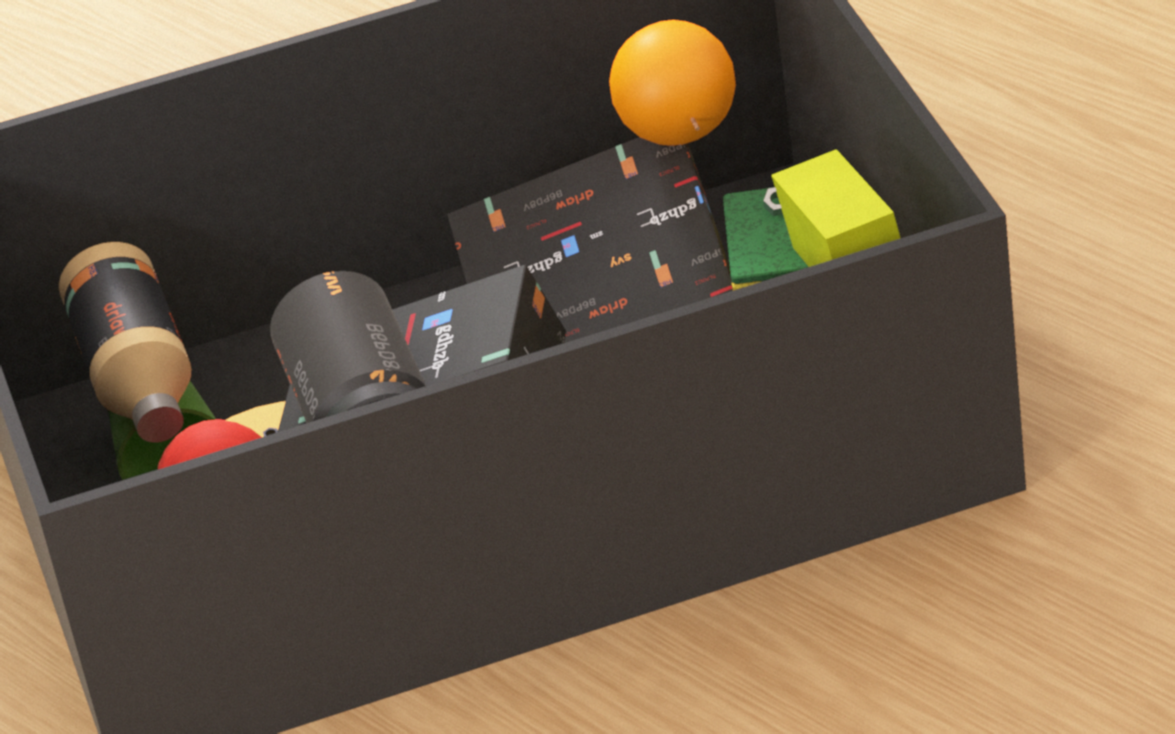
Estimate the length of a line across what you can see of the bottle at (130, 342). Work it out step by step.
Actual size ≈ 6.2 cm
Edges: (84, 360), (175, 326)
Size in the image = √((175 - 84)² + (360 - 326)²) = 97 px
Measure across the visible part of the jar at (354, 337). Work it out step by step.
Actual size ≈ 7.3 cm
Edges: (284, 367), (395, 320)
Size in the image = √((395 - 284)² + (367 - 320)²) = 121 px
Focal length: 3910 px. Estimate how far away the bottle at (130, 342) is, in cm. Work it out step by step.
Distance from the camera = focal length × actual size / size in the image = 3910 × 6.2 / 97 = 249.9 cm
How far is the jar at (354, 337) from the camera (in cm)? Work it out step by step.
Distance from the camera = focal length × actual size / size in the image = 3910 × 7.3 / 121 = 235.9 cm
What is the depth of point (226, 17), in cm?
301.1
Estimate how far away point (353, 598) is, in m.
2.346
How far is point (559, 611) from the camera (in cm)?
240.5
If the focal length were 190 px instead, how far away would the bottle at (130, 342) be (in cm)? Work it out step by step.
Distance from the camera = focal length × actual size / size in the image = 190 × 6.2 / 97 = 12.1 cm
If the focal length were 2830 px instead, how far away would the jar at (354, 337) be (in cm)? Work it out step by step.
Distance from the camera = focal length × actual size / size in the image = 2830 × 7.3 / 121 = 170.7 cm
